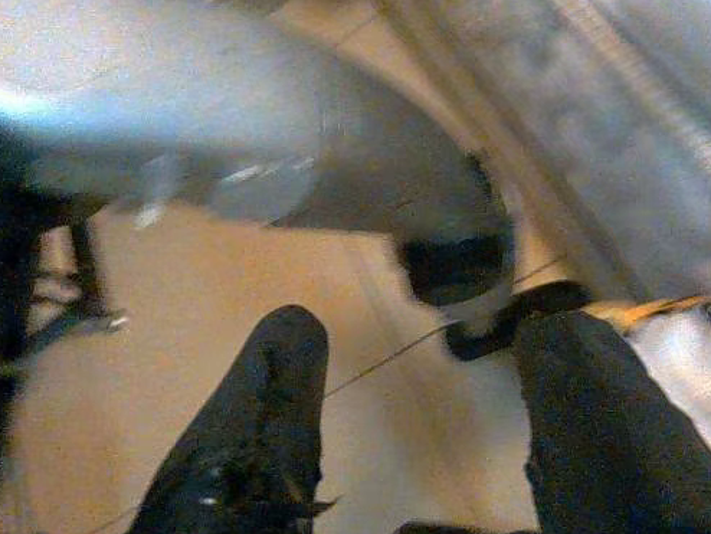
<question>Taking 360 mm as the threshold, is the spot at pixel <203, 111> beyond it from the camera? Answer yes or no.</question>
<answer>No.</answer>
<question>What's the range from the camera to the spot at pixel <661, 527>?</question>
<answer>58 mm.</answer>
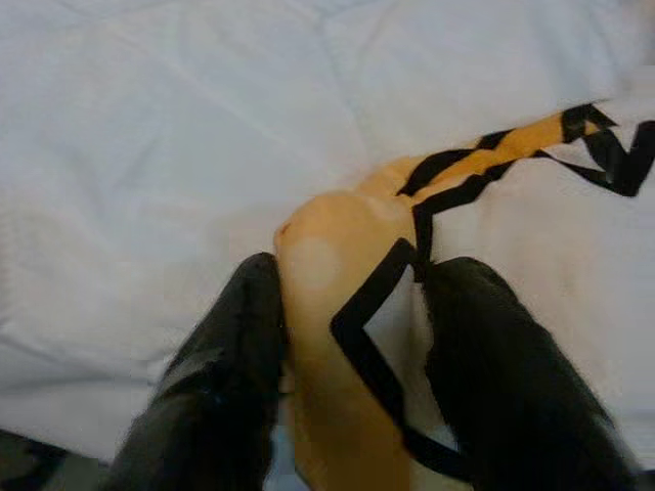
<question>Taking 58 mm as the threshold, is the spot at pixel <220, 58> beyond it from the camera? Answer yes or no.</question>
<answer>Yes.</answer>
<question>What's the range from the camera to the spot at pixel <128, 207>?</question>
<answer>112 mm.</answer>
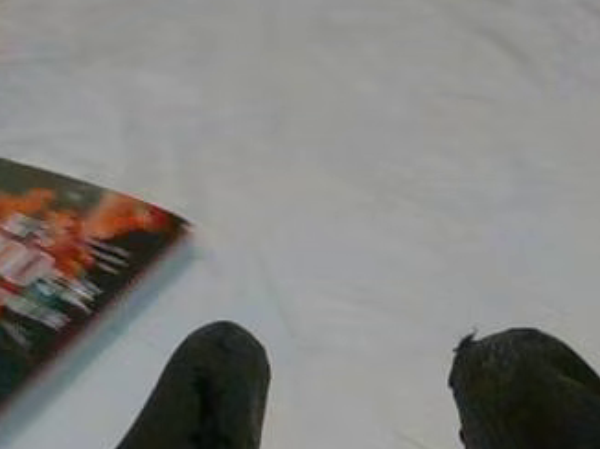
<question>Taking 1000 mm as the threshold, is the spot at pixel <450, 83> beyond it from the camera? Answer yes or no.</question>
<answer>No.</answer>
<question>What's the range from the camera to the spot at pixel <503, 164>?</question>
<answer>463 mm.</answer>
